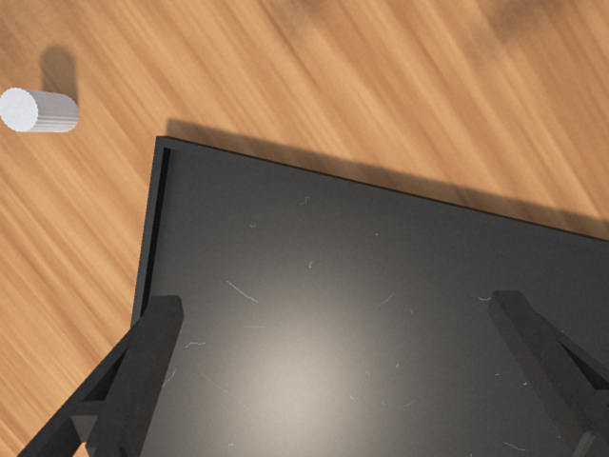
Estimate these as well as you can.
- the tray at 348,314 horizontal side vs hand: Right
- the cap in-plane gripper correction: Left 4.3 inches / up 0.8 inches
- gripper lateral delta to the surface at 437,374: Right 2.2 inches
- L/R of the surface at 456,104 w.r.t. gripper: Right
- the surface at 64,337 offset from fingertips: Left 5.1 inches / down 3.8 inches / forward 3.6 inches
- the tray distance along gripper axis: 3.0 inches
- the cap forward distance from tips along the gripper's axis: 3.8 inches
